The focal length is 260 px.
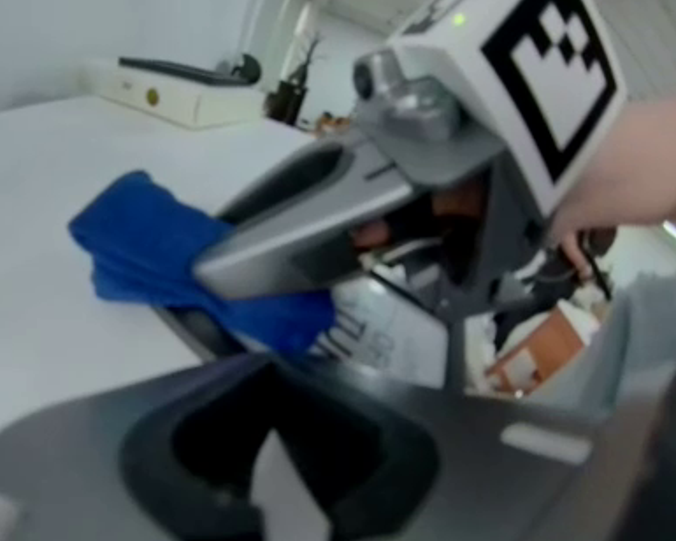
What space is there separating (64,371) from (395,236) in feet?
0.516

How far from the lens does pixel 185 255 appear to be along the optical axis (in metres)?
0.116

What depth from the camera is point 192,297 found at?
0.117 meters

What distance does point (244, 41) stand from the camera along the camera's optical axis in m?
1.107

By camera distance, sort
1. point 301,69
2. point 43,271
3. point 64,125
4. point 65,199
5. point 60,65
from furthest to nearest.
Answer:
1. point 301,69
2. point 60,65
3. point 64,125
4. point 65,199
5. point 43,271

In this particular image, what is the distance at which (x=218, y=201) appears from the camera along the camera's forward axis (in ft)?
0.700

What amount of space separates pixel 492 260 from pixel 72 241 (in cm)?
23.0

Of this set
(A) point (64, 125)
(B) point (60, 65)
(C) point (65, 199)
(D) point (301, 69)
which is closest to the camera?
(C) point (65, 199)

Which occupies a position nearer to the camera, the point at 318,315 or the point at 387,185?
the point at 387,185

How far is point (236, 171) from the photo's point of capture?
271 mm

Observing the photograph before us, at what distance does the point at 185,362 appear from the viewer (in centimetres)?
10.9

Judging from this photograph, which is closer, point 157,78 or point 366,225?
point 366,225

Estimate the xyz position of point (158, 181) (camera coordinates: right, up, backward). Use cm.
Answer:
(-15.9, 7.7, -19.2)

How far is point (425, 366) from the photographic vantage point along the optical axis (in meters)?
0.175

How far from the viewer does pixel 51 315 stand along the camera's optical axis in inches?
3.24

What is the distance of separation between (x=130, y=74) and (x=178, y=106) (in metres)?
0.116

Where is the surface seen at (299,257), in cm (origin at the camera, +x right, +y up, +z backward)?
(-1.6, 0.5, -11.2)

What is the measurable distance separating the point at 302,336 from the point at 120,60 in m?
0.524

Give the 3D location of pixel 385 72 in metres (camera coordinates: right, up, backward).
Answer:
(0.028, 0.094, -0.111)

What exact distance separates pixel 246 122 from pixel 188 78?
155 mm

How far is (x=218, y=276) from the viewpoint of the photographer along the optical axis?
115mm

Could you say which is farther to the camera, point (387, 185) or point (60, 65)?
point (60, 65)
